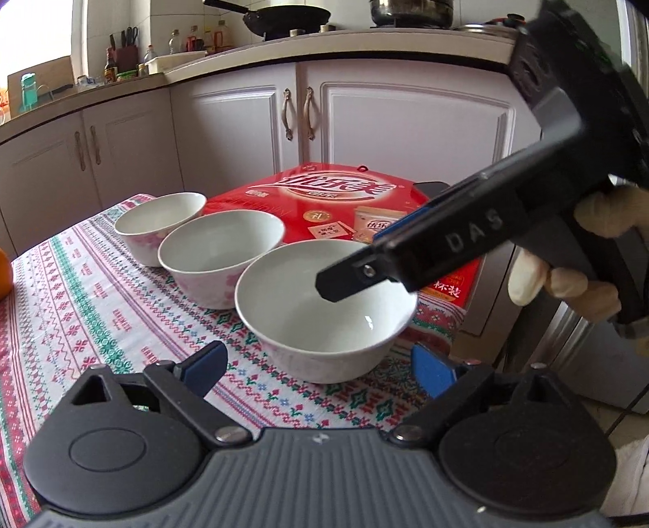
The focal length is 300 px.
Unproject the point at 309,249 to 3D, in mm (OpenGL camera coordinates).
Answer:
(-12, 11, -227)

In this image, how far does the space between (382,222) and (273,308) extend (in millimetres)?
256

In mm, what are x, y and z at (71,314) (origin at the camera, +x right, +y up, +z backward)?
(-261, -50, -228)

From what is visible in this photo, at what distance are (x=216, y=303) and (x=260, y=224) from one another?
91 mm

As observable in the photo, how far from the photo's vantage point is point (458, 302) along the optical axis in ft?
0.915

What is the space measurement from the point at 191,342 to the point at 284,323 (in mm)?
77

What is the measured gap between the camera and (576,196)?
76mm

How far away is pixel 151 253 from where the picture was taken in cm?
26.9

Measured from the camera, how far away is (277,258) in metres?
0.216

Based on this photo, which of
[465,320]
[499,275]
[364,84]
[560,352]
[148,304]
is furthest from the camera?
[465,320]

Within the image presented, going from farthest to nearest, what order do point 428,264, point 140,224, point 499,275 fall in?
point 499,275, point 140,224, point 428,264

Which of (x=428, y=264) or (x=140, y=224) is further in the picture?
(x=140, y=224)

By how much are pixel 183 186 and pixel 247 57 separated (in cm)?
69.0

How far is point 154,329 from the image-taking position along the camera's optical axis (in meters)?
0.222

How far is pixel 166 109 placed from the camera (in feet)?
3.188

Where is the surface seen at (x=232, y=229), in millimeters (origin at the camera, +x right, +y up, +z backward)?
(-89, 34, -286)

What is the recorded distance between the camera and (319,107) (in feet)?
2.318

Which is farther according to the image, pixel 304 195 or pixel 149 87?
pixel 149 87

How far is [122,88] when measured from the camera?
754mm

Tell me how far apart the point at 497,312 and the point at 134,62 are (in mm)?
1805

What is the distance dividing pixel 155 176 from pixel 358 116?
0.845 m

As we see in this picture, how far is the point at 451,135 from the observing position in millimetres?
576

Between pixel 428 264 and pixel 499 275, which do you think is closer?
pixel 428 264
